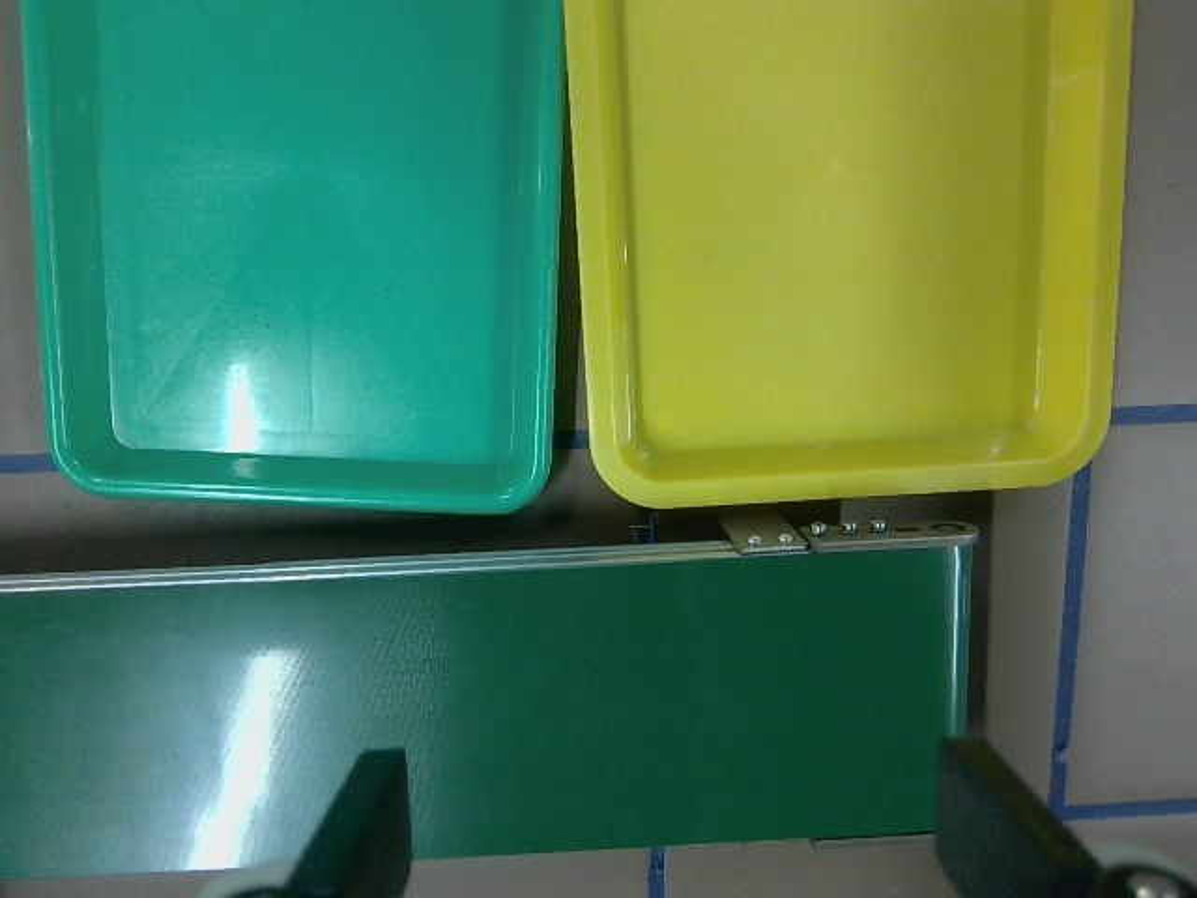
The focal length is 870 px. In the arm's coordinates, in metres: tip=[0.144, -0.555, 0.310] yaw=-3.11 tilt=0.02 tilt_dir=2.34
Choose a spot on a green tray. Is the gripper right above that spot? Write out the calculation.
Green tray: pixel (296, 204)
Where the gripper would land: (618, 492)
Offset right in the picture: about -0.158 m
Offset up in the picture: about 0.147 m
Picture right, in the arm's axes = (cos(yaw), sin(yaw)) = (cos(-3.11), sin(-3.11)) = (-1.000, -0.032)
Picture up, in the arm's axes = (-sin(yaw), cos(yaw)) = (0.032, -1.000)
Move = offset right * picture right + offset up * picture up = -0.158 * (-1.000, -0.032) + 0.147 * (0.032, -1.000) = (0.163, -0.142) m
Goal = tip + move = (0.144, -0.555) + (0.163, -0.142) = (0.307, -0.697) m
Distance to move = sqrt(0.163^2 + (-0.142)^2) = 0.216 m
Lined up (within 0.02 m)? 0.216 >= 0.02, so no
